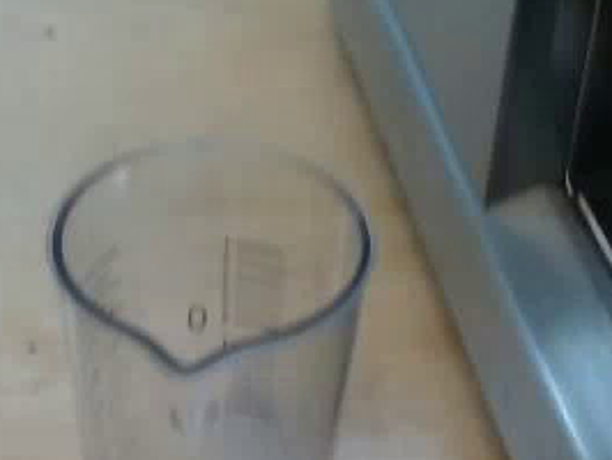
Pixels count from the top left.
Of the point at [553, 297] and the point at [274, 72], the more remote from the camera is the point at [274, 72].
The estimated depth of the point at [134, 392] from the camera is 8.4 inches.
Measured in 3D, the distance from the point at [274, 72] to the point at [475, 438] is 6.7 inches.
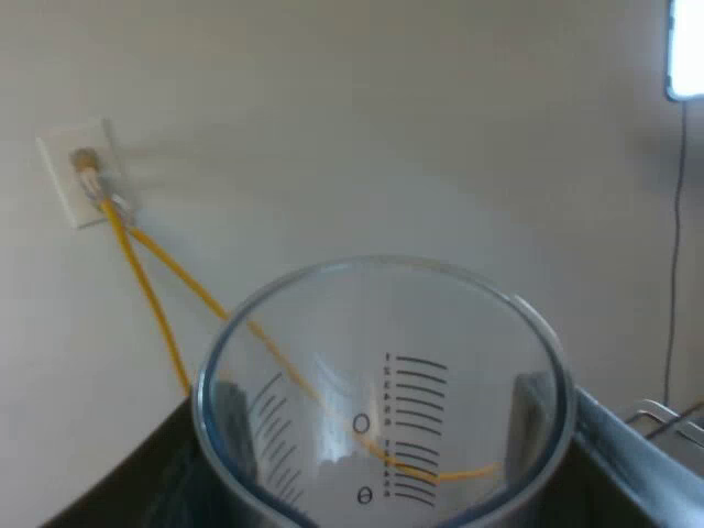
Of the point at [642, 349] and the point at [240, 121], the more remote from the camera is the point at [642, 349].
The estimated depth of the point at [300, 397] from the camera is 5.0 inches.
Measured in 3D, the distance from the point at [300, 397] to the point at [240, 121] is 33.2 inches.
